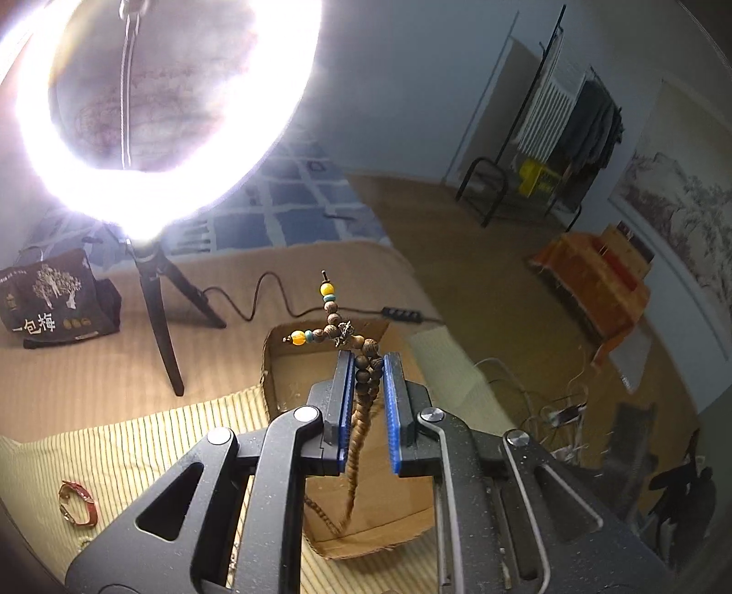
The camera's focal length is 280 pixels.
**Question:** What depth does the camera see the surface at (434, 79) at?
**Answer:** 1.314 m

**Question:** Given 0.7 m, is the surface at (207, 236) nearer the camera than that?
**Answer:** yep

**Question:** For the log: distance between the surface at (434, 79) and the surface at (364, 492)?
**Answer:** 1.868 m

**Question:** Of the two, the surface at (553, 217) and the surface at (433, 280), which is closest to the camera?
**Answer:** the surface at (433, 280)

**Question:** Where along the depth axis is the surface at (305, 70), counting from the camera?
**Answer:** 0.119 m

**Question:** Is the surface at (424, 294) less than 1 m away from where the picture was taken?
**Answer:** yep

